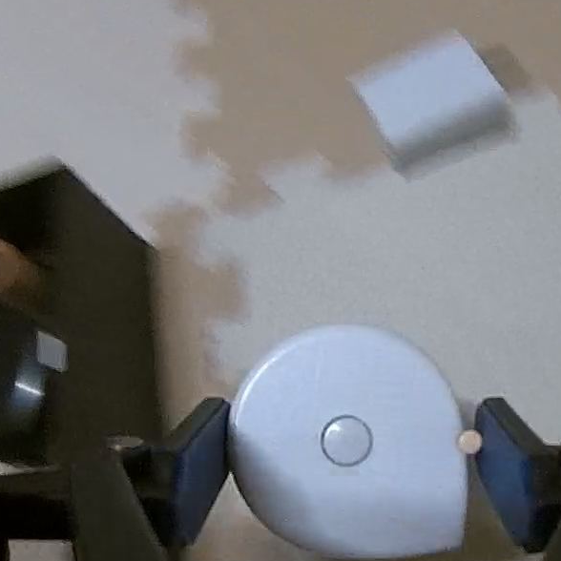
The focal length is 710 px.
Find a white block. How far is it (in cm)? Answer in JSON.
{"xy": [431, 98], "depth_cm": 25.4}
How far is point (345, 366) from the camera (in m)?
0.14
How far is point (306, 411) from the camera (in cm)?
13.3
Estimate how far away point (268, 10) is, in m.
0.33
